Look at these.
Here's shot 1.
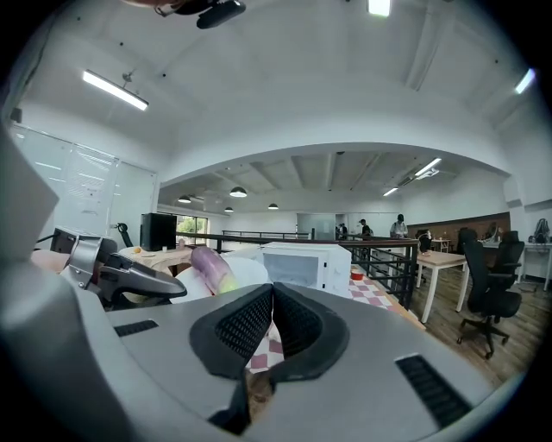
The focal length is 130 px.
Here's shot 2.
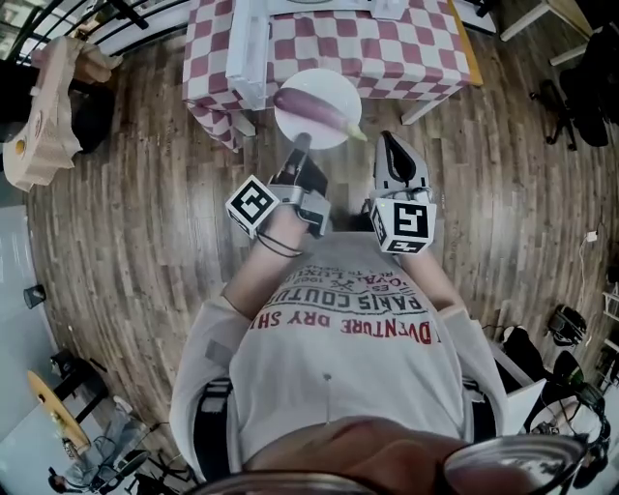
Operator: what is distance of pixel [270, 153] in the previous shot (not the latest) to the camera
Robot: 1.71 metres
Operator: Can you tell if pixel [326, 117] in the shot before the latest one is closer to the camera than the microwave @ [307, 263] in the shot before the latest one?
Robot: no
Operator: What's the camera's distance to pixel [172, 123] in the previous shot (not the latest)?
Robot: 2.29 metres
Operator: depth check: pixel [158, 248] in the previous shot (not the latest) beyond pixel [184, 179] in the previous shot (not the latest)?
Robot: no
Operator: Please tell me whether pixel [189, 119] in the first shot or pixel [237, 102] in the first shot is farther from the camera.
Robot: pixel [189, 119] in the first shot
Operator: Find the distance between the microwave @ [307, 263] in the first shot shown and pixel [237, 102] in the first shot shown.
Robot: 2.99 metres
